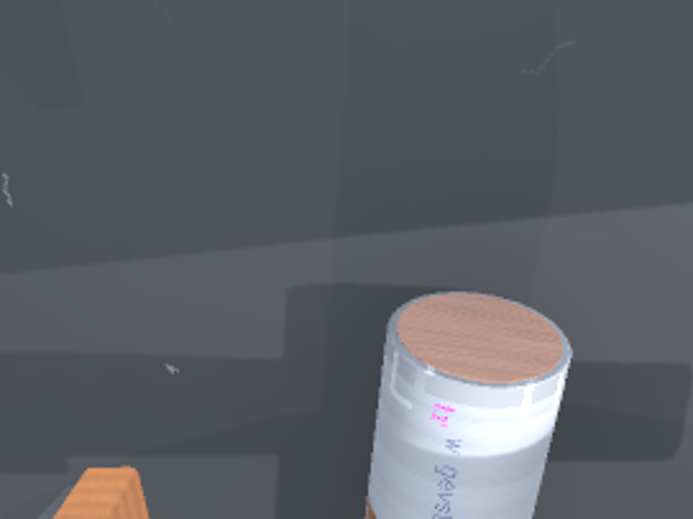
[INFO] depth to pixel (x=676, y=251): 3.9 inches
[INFO] camera range to pixel (x=533, y=384): 3.5 inches
[INFO] depth at pixel (x=369, y=159): 3.9 inches
[INFO] viewer distance to pixel (x=72, y=144): 4.1 inches
[INFO] pixel (x=210, y=510) camera distance: 5.0 inches
[INFO] pixel (x=551, y=305) range from camera: 4.1 inches
[INFO] 3D dist pixel (x=551, y=305) to pixel (x=676, y=251): 0.7 inches
[INFO] true distance pixel (x=369, y=159) to pixel (x=533, y=384): 1.3 inches
